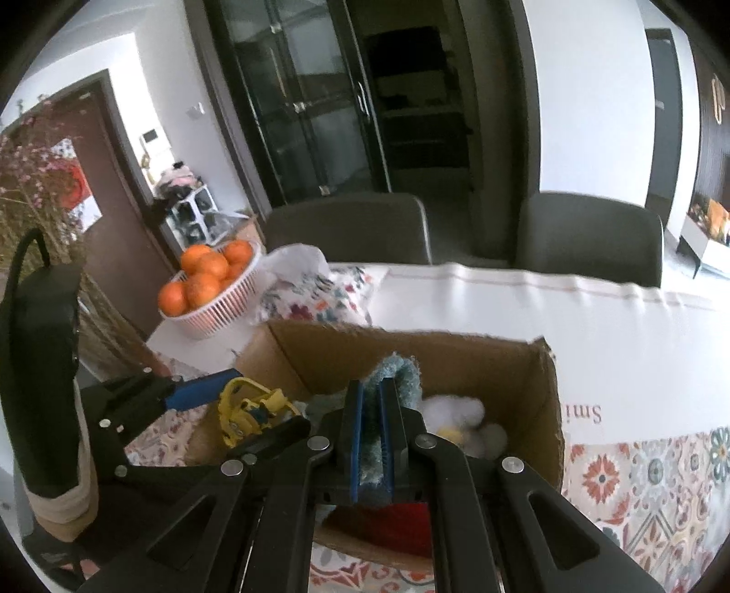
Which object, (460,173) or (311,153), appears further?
(460,173)

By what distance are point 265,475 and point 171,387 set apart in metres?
0.113

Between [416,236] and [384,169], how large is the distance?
3.140 ft

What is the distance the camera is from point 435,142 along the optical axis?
2.451 meters

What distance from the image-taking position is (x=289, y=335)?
23.9 cm

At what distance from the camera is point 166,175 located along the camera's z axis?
1.312m

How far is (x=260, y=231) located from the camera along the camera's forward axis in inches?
64.41

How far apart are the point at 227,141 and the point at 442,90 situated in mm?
2154

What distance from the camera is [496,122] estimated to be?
3.256 feet

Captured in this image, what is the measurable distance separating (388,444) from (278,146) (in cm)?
164.9

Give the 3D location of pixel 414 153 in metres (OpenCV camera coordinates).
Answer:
(0.475, -1.709, 2.609)

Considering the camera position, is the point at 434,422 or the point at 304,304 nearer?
the point at 434,422

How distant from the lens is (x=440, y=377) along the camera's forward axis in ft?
0.705

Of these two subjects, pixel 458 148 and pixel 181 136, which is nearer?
pixel 181 136

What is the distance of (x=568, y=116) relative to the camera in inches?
26.76

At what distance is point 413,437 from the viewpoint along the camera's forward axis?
8.1 cm

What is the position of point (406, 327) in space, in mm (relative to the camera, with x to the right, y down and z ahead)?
(53, 19, 398)

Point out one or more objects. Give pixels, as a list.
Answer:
- patterned cloth (662, 470)
